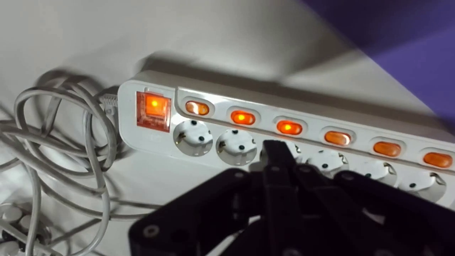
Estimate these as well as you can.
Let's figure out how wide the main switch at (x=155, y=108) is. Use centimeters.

Close to 3.3 cm.

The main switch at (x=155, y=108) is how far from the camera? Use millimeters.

It's about 238 mm away.

